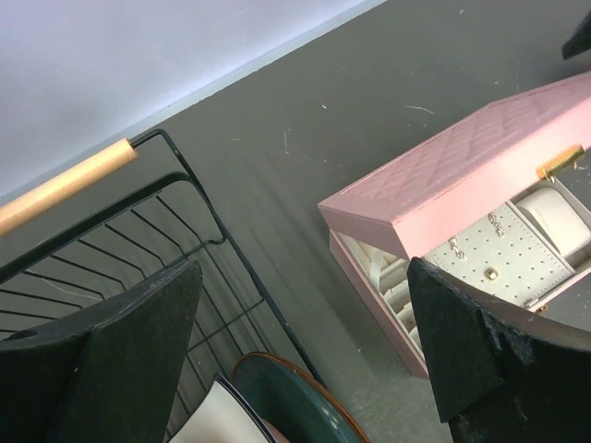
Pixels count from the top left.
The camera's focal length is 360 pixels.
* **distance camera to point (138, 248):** 46.1 cm.
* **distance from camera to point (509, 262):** 35.2 cm.
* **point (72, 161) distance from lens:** 53.9 cm.
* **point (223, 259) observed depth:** 45.1 cm.
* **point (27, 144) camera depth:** 48.8 cm.
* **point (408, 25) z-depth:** 56.8 cm.
